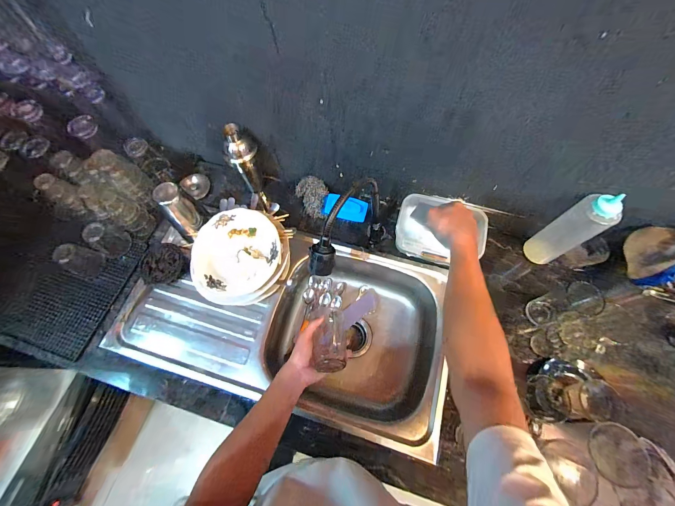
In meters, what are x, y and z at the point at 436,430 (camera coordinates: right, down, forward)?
(0.197, 0.353, 0.571)

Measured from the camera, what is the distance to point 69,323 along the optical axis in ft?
2.265

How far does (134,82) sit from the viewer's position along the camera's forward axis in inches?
26.63

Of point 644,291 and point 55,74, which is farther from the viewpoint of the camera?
point 55,74

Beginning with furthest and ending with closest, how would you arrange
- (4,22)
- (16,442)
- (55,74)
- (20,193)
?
(16,442) > (20,193) > (55,74) > (4,22)

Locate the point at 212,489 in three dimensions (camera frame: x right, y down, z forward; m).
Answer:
(-0.168, 0.317, 0.384)

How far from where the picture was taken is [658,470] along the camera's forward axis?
522 mm

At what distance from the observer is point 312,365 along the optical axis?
550 mm

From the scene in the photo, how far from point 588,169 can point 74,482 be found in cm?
190.3

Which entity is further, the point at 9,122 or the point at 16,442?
the point at 16,442

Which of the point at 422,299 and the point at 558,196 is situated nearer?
the point at 558,196

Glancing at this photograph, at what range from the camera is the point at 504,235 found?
71.3cm

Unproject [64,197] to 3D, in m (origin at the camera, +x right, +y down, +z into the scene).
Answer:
(-0.653, -0.133, 0.686)

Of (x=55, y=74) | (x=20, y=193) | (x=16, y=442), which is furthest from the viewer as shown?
(x=16, y=442)

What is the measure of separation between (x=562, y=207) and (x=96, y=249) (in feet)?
3.480

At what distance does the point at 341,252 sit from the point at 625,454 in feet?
2.195

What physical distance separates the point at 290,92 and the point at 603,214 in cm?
63.7

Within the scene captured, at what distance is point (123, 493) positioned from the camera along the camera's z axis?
49.15 inches

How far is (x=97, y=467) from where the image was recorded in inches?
54.74

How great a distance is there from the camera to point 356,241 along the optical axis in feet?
2.434

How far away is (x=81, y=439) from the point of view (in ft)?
3.638

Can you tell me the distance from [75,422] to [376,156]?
143.3 centimetres

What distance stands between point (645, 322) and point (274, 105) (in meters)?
0.985
